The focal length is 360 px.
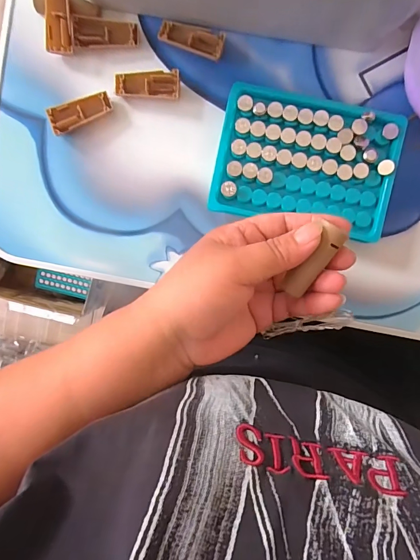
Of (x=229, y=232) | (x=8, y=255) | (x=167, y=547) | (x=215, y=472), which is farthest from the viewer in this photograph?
(x=8, y=255)

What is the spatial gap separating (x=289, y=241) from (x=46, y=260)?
0.681 feet

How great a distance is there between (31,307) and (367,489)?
679 mm

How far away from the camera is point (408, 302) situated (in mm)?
294

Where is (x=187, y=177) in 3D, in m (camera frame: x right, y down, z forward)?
(-0.018, -0.083, 0.293)

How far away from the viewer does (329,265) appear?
8.85 inches

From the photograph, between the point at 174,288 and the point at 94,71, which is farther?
the point at 94,71

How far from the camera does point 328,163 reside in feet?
0.880

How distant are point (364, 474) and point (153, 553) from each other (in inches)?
4.28

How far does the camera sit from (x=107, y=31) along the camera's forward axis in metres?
0.280

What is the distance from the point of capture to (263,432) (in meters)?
0.189

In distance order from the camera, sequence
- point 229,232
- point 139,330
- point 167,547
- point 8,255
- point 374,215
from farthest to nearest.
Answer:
point 8,255 > point 374,215 > point 229,232 > point 139,330 > point 167,547

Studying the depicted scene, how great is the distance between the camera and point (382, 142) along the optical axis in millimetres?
274

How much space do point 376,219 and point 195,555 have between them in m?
0.243

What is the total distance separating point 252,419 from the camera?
0.635 ft

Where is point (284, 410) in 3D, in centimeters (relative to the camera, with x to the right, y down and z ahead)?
(4.4, 7.6, 21.1)

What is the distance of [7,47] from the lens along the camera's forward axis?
289 mm

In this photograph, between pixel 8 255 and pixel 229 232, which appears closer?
pixel 229 232

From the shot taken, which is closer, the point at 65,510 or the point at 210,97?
the point at 65,510

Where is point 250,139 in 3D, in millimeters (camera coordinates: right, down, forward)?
(31, -107, 275)

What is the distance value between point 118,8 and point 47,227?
0.599ft

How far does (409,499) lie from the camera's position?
17.2 cm

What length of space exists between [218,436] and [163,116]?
0.784ft
